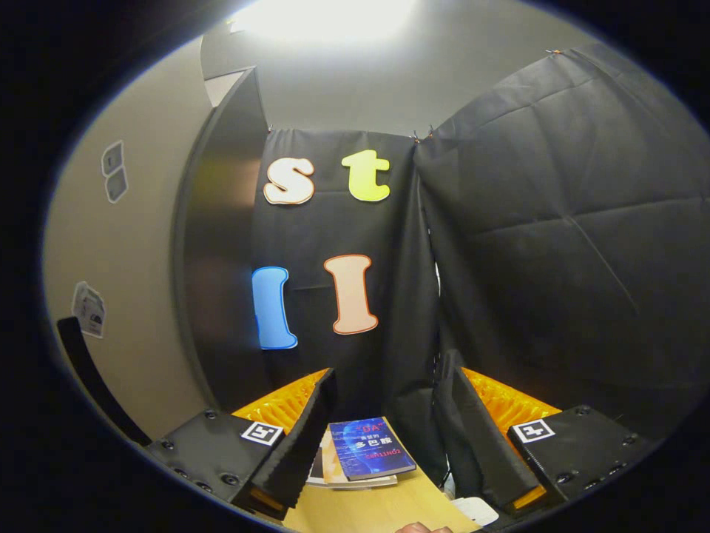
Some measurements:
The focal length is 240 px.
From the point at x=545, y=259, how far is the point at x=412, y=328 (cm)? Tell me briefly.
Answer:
The distance from the point at x=545, y=259 to the point at x=412, y=328 is 60.6 centimetres.
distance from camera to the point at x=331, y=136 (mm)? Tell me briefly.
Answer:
The point at x=331, y=136 is at a depth of 898 millimetres.
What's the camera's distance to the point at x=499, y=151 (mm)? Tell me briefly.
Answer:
The depth of the point at x=499, y=151 is 473 millimetres.
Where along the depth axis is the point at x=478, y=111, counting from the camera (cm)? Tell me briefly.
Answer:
The point at x=478, y=111 has a depth from the camera of 53.1 centimetres.
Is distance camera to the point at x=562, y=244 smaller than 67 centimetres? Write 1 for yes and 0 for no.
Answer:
1
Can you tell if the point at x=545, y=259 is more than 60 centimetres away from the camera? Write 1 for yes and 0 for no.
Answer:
0
